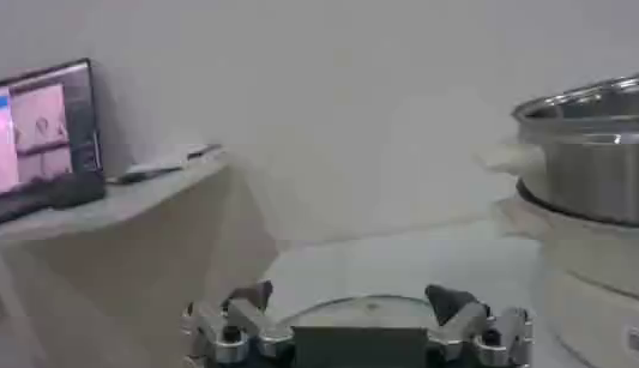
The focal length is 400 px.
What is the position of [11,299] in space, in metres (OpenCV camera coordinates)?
(-0.685, 0.256, 0.888)

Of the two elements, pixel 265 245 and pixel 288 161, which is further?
pixel 265 245

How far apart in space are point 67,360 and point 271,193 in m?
0.674

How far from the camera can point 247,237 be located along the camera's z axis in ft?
2.756

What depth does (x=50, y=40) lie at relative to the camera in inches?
31.97

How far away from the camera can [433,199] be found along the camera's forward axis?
28.70 inches

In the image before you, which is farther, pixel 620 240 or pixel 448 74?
pixel 448 74

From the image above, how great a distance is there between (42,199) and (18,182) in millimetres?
224

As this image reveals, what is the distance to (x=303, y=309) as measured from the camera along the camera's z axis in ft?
1.866

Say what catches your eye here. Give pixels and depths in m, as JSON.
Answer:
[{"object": "laptop", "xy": [20, 139], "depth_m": 0.830}, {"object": "steamer", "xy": [621, 151], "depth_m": 0.248}, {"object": "lid", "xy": [357, 311], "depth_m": 0.527}]

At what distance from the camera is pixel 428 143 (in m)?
0.704

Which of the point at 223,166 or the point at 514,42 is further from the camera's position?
the point at 223,166

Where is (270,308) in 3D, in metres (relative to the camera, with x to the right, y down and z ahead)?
(-0.075, 0.191, 0.604)

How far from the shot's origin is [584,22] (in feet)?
1.940

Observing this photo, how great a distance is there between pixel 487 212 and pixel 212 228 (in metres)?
0.552

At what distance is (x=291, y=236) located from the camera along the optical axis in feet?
2.683

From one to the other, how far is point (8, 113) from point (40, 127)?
85 mm

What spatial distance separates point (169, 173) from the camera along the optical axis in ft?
2.285
